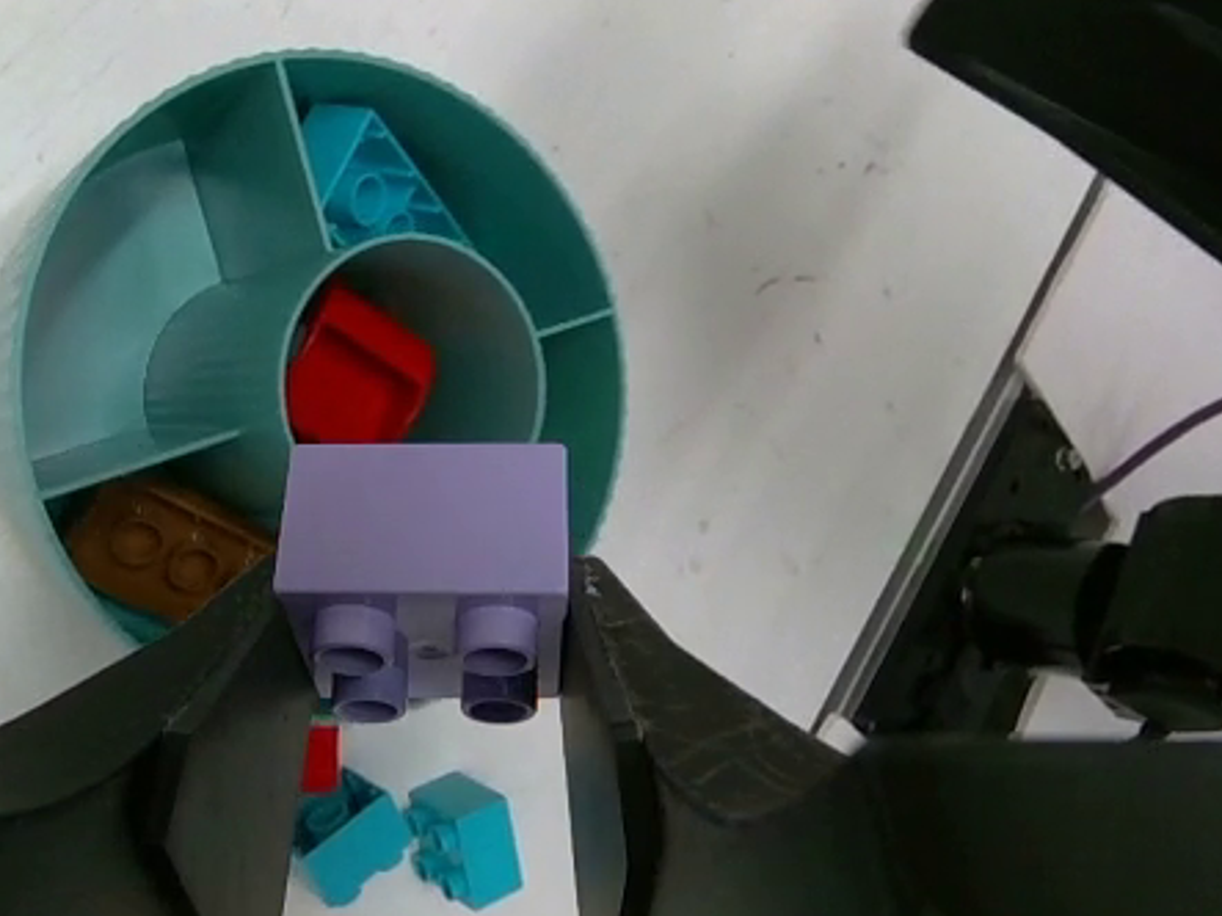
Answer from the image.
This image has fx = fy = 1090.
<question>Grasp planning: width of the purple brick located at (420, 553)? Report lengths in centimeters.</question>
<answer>3.1 centimeters</answer>
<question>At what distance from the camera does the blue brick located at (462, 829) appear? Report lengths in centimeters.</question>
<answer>33.4 centimeters</answer>
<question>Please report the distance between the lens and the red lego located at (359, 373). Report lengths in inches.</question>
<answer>10.0 inches</answer>
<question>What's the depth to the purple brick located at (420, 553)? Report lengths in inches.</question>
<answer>4.7 inches</answer>
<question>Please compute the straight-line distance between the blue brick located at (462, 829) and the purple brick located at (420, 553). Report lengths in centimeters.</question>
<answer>24.0 centimeters</answer>
